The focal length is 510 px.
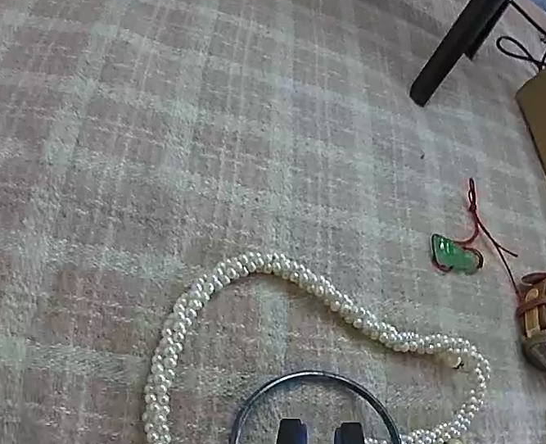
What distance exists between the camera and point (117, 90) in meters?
0.217

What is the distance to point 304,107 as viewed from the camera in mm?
259

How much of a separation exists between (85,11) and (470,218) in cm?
23.8

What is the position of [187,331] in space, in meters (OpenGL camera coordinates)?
(-0.031, -0.039, -0.178)

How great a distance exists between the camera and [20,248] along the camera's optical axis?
0.168 m

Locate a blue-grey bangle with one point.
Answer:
[318,378]

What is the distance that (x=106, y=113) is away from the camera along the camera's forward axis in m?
0.209

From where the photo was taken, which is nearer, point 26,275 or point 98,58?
point 26,275

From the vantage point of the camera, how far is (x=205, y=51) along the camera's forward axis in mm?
251

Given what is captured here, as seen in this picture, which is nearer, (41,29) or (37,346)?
(37,346)

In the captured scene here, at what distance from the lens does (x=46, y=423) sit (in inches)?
5.66

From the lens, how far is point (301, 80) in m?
0.270

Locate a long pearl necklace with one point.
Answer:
(182, 315)

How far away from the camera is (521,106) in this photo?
0.366 metres

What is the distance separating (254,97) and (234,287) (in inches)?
4.06

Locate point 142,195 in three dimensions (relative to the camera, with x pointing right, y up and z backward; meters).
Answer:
(-0.052, 0.012, -0.197)

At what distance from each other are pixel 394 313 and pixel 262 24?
18.0cm

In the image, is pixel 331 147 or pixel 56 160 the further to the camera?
pixel 331 147

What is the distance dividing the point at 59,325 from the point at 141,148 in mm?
82
